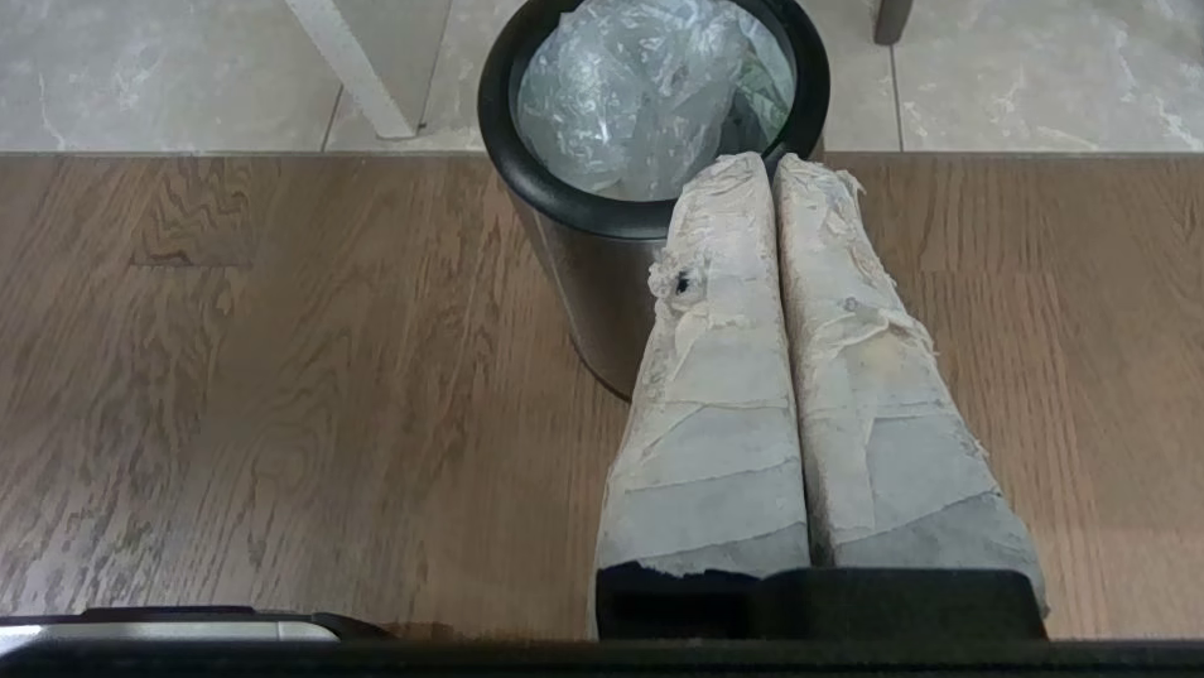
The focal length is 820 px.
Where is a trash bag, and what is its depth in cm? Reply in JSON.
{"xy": [659, 83], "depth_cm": 48.6}
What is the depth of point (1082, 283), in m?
0.76
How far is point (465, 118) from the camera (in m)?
0.89
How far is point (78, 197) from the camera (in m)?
0.87
